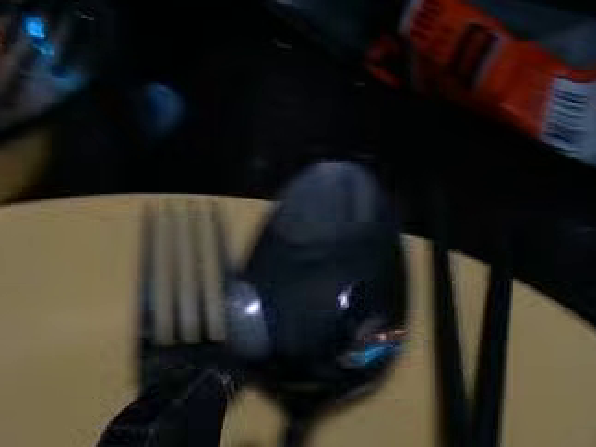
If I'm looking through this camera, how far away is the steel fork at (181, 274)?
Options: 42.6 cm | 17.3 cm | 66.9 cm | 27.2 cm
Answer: 17.3 cm
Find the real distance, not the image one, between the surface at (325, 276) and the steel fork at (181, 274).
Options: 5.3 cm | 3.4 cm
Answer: 3.4 cm
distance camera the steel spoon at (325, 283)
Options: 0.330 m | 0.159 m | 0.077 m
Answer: 0.159 m
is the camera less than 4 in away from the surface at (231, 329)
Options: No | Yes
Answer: No
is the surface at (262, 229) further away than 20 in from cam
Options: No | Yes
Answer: No
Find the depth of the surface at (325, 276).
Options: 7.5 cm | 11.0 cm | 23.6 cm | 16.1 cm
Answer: 16.1 cm
